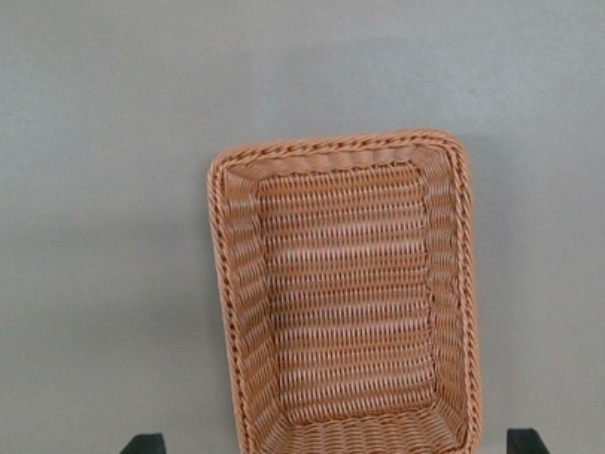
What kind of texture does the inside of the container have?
Woven, wicker-like texture
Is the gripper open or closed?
The gripper is open, with its two dark fingertips far apart.
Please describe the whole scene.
An empty brown woven basket with a braided rim sits on a plain grey surface, seen from above. Its lower edge runs up to the bottom of the photo. Two dark gripper fingertips show at the bottom, one on either side of the basket.
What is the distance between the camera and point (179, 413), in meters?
0.645 m
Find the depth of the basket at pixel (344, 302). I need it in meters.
0.610 m
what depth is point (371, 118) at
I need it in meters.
0.580 m
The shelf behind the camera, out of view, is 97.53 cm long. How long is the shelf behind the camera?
The shelf behind the camera is 97.53 cm long.
